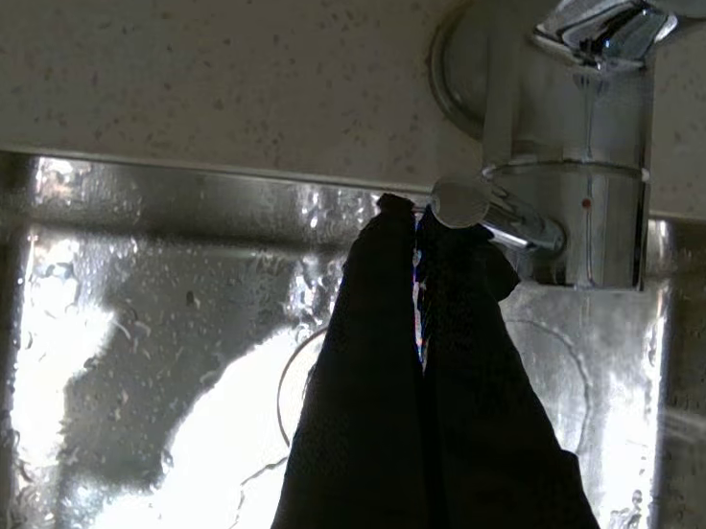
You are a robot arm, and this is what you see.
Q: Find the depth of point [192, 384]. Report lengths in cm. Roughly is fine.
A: About 43 cm from the camera.
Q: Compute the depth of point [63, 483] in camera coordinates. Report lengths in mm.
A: Close to 410 mm.
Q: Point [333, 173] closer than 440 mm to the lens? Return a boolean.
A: true
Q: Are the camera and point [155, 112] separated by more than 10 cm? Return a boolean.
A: true
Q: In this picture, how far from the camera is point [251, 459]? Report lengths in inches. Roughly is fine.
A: Its depth is about 17 in.
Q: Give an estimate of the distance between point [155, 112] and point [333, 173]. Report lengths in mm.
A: Approximately 65 mm.
